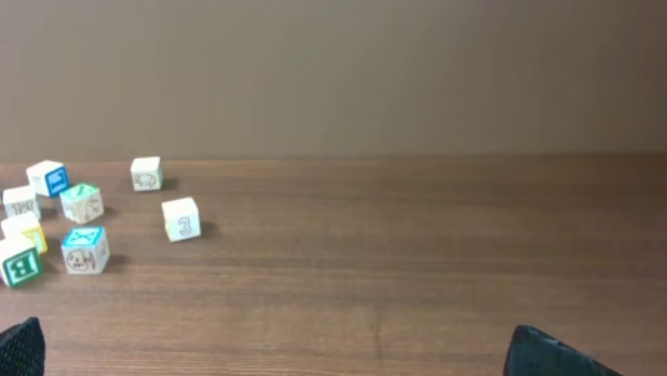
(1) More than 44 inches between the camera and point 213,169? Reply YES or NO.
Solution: NO
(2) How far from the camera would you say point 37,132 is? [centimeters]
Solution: 58.9 centimeters
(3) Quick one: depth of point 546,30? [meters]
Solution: 0.596 meters
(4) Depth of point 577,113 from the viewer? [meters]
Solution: 0.651 meters
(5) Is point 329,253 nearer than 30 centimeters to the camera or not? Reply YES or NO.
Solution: NO
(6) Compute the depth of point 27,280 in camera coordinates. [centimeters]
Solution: 38.5 centimeters
